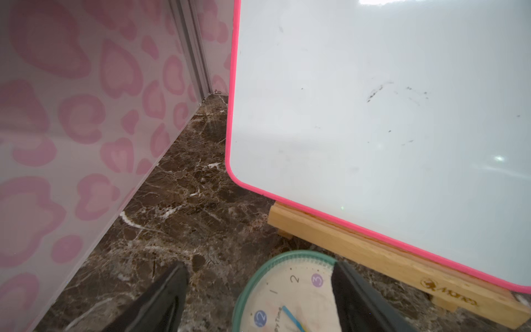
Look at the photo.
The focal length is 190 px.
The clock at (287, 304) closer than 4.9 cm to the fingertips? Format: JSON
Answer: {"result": false}
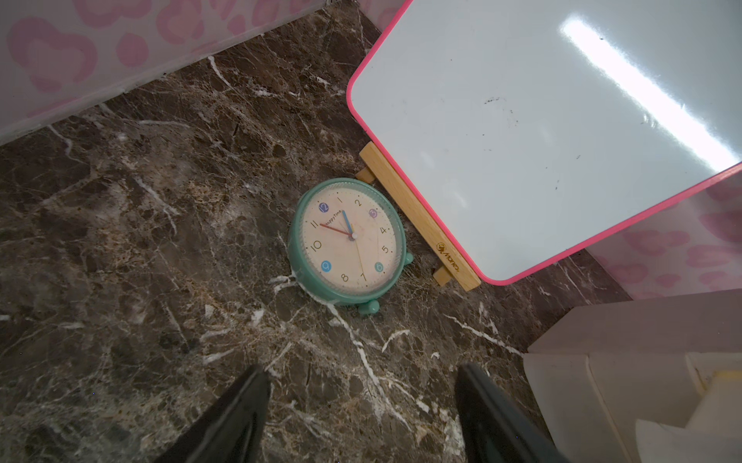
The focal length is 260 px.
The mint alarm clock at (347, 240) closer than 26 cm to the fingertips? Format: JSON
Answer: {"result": true}
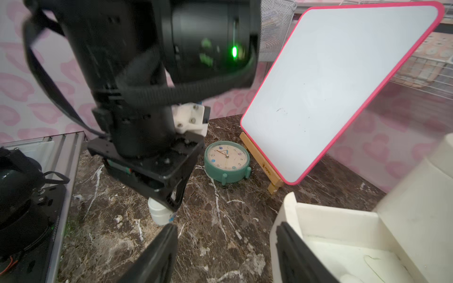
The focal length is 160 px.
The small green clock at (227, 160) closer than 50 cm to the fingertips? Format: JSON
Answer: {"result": true}
